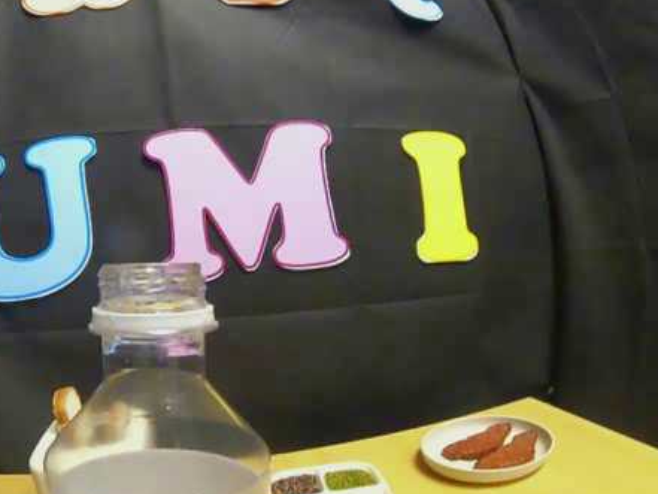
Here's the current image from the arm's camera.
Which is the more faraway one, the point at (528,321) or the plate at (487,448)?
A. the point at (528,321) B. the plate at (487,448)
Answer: A
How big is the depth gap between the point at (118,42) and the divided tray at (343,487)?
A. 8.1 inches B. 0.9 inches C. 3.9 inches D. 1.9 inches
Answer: A
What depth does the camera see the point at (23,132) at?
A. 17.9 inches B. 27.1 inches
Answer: B
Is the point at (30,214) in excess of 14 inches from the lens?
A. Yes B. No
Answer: A
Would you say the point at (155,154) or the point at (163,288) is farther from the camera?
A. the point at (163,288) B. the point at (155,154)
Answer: B
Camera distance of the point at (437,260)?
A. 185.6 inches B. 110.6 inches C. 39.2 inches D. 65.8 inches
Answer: C
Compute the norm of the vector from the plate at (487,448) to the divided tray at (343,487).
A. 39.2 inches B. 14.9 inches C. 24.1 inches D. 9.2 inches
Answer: D
